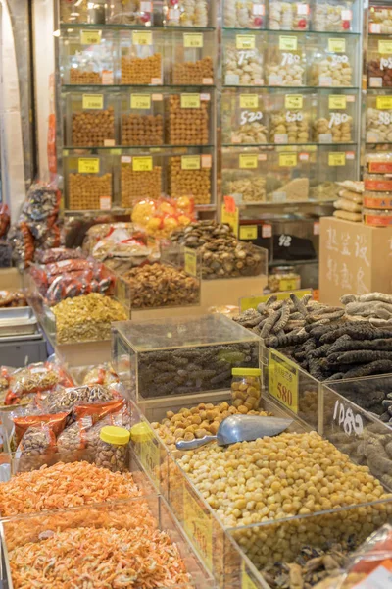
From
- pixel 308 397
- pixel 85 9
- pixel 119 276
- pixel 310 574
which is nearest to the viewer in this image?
pixel 310 574

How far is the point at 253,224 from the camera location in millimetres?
5930

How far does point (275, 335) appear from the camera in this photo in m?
2.31

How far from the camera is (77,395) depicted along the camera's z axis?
98.3 inches

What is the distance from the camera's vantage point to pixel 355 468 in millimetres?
1750

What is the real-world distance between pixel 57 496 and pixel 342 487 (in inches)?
29.6

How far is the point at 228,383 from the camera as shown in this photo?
7.49 ft

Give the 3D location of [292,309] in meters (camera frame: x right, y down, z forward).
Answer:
(0.31, 0.05, 2.46)

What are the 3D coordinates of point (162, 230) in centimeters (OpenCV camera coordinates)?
(-20, -39, 466)

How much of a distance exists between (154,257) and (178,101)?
6.47 feet

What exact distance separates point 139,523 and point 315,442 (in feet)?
1.52

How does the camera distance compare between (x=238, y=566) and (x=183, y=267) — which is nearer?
(x=238, y=566)

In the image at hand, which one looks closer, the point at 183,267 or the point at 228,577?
the point at 228,577

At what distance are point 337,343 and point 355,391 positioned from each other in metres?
0.17

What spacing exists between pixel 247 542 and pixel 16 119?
15.4 ft

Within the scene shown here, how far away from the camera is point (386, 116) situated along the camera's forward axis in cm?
612

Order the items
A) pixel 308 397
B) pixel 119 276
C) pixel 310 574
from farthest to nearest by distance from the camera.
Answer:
pixel 119 276 > pixel 308 397 > pixel 310 574

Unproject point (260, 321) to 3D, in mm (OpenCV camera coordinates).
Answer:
(206, 86, 2465)

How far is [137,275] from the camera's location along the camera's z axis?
3.78m

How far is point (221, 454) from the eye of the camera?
187cm

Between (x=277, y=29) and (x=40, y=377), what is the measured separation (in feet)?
12.6

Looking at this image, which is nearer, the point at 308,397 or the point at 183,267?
the point at 308,397

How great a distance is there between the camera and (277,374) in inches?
85.7
